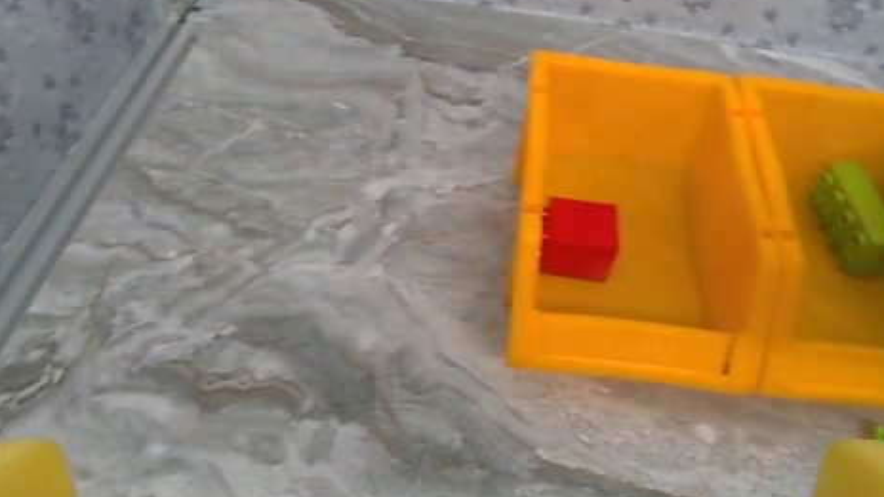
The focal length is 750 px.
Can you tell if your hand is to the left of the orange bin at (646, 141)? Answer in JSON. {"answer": true}
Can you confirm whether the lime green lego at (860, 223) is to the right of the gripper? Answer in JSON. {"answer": true}
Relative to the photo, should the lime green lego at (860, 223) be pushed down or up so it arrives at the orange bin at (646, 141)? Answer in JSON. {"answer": "up"}
